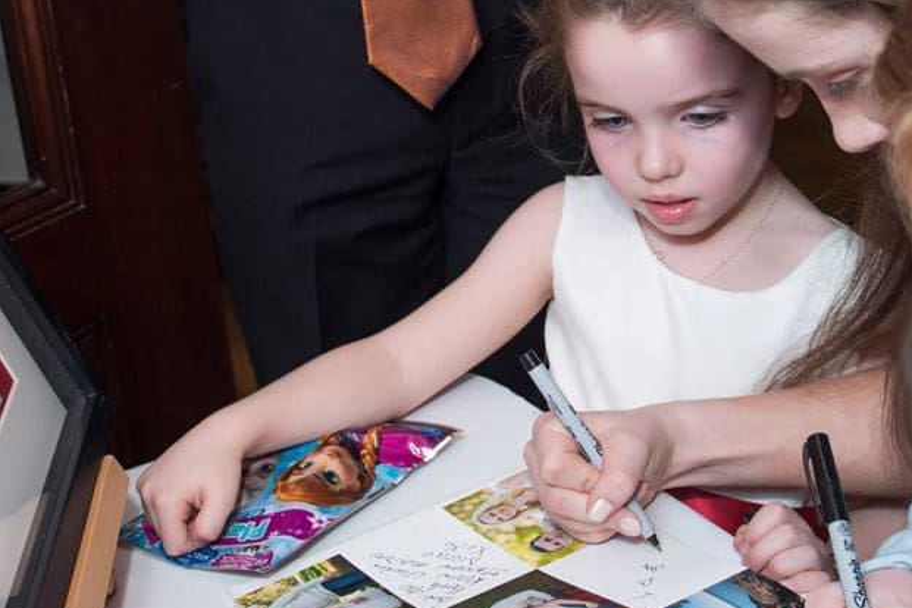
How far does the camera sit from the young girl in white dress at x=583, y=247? Approx. 62.3 in
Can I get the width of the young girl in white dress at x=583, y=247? Approx. 11.1 in
